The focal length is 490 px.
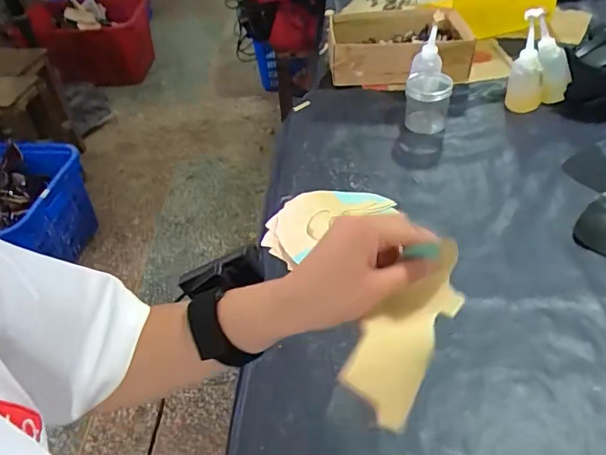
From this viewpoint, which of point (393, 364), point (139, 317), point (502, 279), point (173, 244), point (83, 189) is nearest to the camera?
point (393, 364)

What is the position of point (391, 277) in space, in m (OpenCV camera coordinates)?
(0.062, 0.035, 0.342)

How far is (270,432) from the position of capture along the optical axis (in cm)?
54.4

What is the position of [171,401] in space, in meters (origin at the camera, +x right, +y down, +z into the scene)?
(-0.368, 0.488, 1.368)

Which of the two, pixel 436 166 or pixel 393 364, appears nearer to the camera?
pixel 393 364

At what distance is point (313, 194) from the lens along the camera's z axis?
2.615ft

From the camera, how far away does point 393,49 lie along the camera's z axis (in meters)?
1.011

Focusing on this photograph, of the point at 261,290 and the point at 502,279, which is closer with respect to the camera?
the point at 261,290

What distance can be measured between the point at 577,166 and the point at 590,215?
11.5 centimetres

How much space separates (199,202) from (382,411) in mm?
1795

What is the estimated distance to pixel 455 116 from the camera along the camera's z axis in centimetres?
98.6

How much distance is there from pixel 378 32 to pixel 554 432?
35.69 inches

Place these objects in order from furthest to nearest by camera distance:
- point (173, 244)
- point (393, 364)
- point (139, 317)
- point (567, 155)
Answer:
point (173, 244)
point (567, 155)
point (139, 317)
point (393, 364)

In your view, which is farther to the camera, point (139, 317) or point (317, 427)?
point (317, 427)

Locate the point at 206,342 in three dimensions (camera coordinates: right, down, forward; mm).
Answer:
(-70, 84, 356)

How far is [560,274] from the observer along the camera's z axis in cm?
67.9

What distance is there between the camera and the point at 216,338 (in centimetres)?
35.6

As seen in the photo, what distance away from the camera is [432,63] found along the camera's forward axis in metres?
0.967

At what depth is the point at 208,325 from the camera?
362mm

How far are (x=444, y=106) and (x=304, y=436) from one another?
71.1 cm

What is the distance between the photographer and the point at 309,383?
58.3 centimetres

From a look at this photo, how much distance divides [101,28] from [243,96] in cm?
83.3

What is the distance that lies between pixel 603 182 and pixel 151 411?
1232 millimetres
